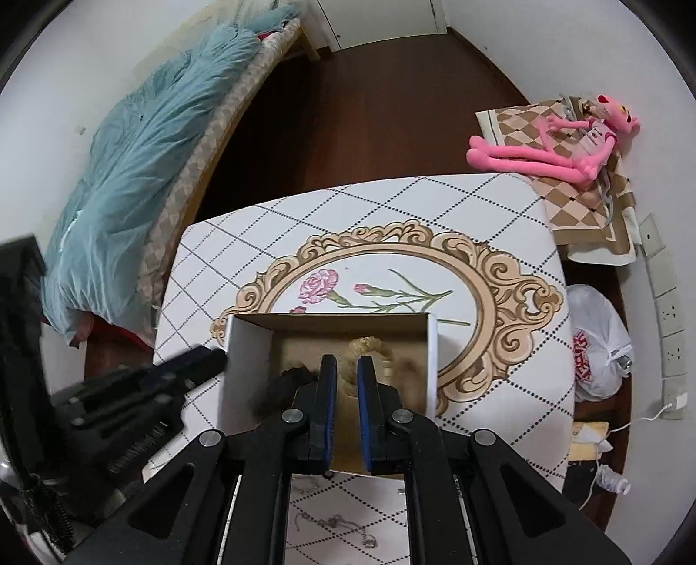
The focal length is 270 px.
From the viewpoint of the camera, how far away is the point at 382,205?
0.997 feet

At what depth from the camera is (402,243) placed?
0.919 ft

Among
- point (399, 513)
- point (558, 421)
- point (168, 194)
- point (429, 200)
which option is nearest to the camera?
point (558, 421)

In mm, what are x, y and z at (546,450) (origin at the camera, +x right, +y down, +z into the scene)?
(187, 145, 166)

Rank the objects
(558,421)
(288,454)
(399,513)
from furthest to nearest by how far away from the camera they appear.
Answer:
(399,513) > (558,421) > (288,454)

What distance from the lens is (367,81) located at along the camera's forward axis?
116.5 cm

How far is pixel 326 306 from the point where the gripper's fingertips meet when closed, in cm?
15.9

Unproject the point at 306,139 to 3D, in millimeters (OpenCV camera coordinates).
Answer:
(-186, -735, 1104)

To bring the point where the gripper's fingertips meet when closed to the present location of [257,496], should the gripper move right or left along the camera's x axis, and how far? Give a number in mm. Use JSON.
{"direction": "left", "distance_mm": 21}

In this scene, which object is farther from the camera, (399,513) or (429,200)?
(429,200)

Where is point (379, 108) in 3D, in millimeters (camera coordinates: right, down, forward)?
(156, -893, 1044)

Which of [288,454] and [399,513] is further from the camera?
[399,513]

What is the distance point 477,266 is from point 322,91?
1.578m

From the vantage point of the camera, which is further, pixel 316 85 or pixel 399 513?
pixel 316 85

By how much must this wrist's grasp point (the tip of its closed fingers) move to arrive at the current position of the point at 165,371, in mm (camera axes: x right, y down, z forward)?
(-113, 10, 4)

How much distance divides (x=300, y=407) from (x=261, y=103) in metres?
1.994

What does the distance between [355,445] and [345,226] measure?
9.40 inches

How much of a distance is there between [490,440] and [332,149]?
1175mm

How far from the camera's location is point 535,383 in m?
0.193

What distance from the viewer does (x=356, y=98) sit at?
1127 mm

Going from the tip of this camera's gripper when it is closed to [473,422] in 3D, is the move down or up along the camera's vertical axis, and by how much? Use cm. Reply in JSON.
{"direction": "down", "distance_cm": 7.8}

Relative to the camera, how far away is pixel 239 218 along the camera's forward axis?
14.99 inches

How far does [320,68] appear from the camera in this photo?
141.3 cm

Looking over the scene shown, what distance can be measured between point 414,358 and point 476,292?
88mm

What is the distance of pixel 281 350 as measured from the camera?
282 millimetres

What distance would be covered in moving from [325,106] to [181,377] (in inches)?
58.60

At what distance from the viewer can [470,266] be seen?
0.248 meters
